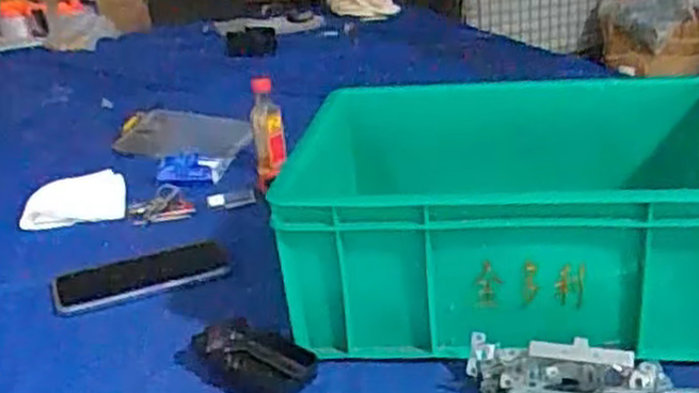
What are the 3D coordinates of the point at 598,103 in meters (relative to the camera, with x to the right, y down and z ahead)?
(0.250, -0.094, 0.806)

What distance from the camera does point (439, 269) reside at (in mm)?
609

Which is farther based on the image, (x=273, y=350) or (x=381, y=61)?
(x=381, y=61)

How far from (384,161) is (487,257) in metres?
0.238

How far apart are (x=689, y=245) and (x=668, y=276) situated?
0.029 metres

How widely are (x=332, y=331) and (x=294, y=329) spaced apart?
31mm

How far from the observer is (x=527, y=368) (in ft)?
1.883

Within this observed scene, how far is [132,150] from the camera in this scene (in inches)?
47.18

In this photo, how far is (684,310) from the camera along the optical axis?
23.34 inches

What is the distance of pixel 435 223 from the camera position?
58.9 cm

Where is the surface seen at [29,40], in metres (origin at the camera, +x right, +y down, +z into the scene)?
(-0.700, -0.341, 1.845)

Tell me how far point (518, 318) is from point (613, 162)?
27.6 centimetres

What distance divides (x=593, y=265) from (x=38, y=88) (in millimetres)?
1253

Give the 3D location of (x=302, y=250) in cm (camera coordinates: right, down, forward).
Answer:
(-3.5, 4.1, 61.5)

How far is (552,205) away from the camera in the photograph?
57.1 centimetres

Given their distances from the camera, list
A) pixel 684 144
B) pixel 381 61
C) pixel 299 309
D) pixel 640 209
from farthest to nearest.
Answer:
1. pixel 381 61
2. pixel 684 144
3. pixel 299 309
4. pixel 640 209

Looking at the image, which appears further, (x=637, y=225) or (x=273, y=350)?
(x=273, y=350)

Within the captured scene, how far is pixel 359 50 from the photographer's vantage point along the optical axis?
5.664 feet

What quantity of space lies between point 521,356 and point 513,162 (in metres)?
0.294

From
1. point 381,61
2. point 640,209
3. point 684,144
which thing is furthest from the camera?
point 381,61

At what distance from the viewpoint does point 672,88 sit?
0.793m

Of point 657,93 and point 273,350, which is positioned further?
point 657,93

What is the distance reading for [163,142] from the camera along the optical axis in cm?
120.3
